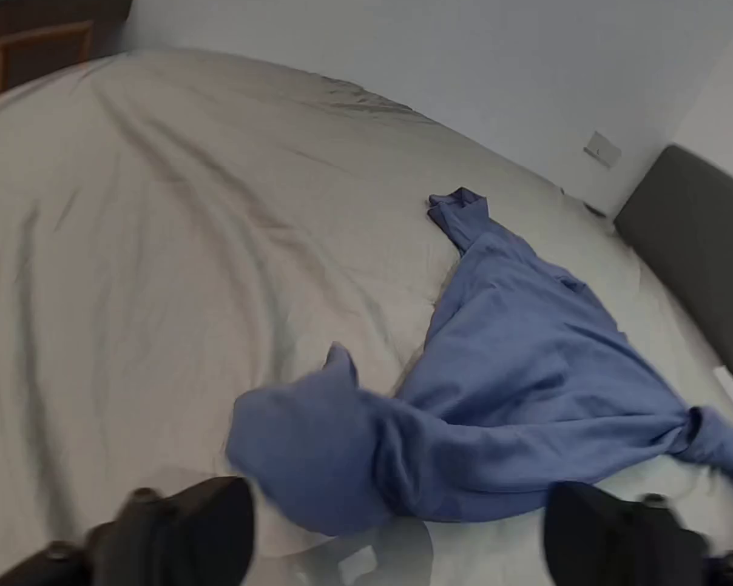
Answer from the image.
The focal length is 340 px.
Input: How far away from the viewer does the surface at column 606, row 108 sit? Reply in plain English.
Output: The surface at column 606, row 108 appears at a camera distance of 103.0 centimetres.
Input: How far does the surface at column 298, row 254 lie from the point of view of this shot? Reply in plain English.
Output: Seen from the camera, the surface at column 298, row 254 lies at a depth of 27.8 centimetres.
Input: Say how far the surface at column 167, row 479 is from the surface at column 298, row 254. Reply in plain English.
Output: The Euclidean distance from the surface at column 167, row 479 to the surface at column 298, row 254 measures 19.4 centimetres.
